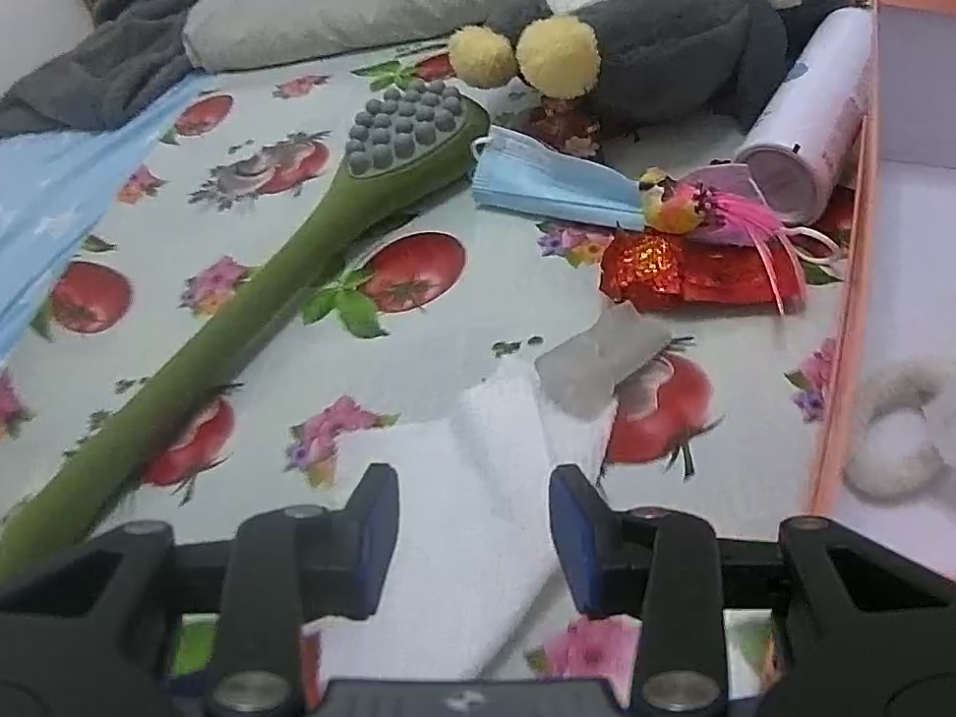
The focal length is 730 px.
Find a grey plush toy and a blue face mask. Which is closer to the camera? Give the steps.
Grey plush toy: at (673, 29), depth: about 39.7 cm
Blue face mask: at (519, 175), depth: about 45.0 cm
Compare the depths: 39.7 < 45.0
Closer: grey plush toy
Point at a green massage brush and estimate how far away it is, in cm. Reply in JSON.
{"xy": [410, 140], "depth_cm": 47.3}
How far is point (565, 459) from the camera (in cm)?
32.0
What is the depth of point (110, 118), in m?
0.749
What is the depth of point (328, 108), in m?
0.621
